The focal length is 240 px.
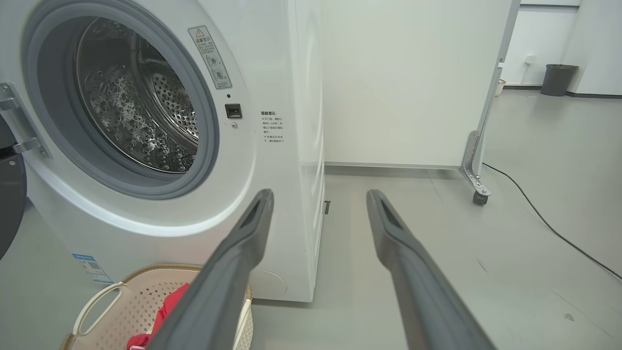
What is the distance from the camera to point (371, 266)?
0.631 meters

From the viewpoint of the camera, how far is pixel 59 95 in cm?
38.1

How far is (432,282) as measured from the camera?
6.2 centimetres

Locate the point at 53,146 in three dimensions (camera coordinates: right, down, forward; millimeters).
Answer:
(-442, -48, 400)

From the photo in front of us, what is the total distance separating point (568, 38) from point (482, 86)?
8.573 feet

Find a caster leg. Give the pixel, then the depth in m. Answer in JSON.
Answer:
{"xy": [477, 196], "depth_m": 0.832}

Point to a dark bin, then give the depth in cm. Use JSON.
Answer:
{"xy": [559, 80], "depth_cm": 210.7}

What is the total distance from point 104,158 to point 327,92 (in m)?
0.668

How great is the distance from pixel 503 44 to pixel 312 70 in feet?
2.245

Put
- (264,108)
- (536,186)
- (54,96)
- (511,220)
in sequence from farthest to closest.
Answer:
(536,186), (511,220), (54,96), (264,108)

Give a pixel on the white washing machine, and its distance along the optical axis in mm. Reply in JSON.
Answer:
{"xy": [287, 63], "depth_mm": 277}

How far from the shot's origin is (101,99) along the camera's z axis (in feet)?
1.637

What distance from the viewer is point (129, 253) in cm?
49.6

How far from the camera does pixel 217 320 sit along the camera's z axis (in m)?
0.053

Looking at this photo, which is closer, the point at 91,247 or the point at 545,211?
the point at 91,247

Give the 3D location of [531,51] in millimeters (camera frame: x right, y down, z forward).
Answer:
(2252, -1237, 2279)

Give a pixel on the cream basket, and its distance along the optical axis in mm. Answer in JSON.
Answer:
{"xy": [126, 297], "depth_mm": 453}

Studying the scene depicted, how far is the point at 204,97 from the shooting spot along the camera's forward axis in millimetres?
323

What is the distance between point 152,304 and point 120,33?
599mm

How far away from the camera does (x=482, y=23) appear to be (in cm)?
67.6

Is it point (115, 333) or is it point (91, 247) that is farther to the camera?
point (91, 247)
